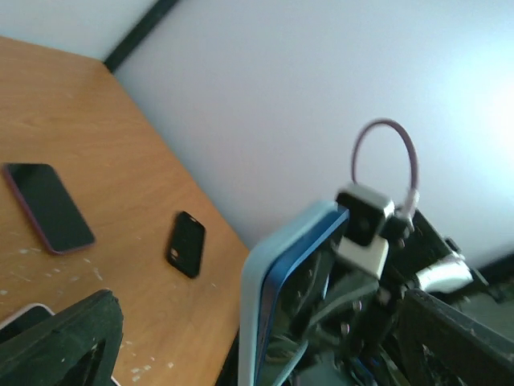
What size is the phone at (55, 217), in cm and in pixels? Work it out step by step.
Actual size ≈ 14.6 cm
Opposite edges: (23, 163), (75, 250)
Size in the image = sqrt((75 - 23)^2 + (250 - 163)^2) = 101 px
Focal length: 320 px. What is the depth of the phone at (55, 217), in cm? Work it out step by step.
Distance from the camera = focal length * actual size / size in the image = 320 * 14.6 / 101 = 46.3 cm
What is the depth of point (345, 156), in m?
0.78
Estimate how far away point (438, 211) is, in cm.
76.2
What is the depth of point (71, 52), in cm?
72.4
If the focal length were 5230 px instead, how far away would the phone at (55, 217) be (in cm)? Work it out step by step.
Distance from the camera = focal length * actual size / size in the image = 5230 * 14.6 / 101 = 756.0 cm
